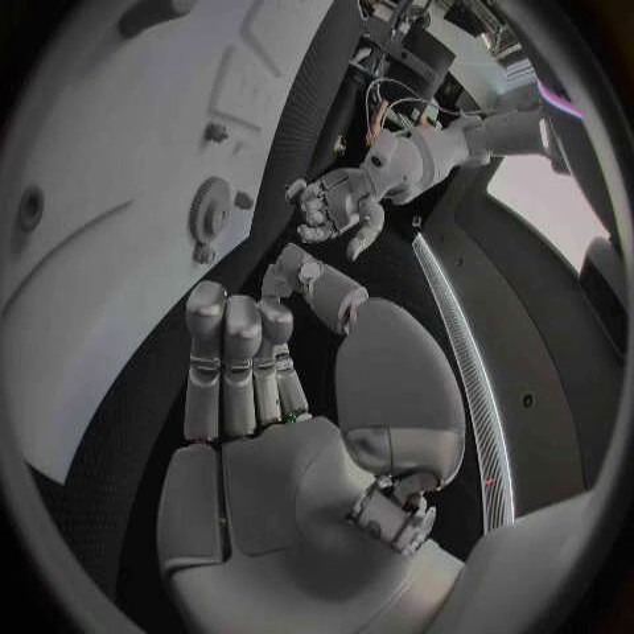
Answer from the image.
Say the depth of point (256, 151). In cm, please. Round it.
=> ~21cm
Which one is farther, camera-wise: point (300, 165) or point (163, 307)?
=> Point (300, 165)
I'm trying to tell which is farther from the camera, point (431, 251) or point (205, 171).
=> Point (431, 251)
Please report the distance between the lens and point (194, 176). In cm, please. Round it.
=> ~12cm
